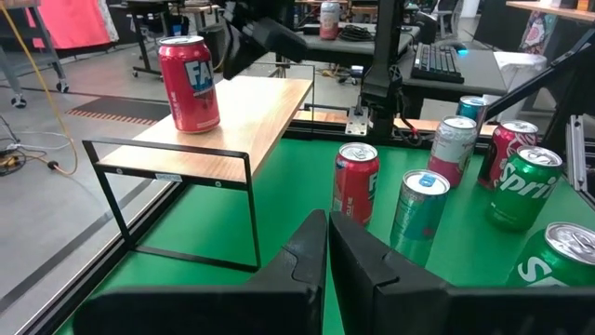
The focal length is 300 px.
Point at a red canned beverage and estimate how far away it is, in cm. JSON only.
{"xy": [188, 85], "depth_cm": 38.3}
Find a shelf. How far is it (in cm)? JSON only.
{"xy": [252, 107], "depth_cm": 51.7}
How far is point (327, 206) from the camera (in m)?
0.530
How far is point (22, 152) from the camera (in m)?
2.425
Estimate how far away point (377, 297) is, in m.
0.058
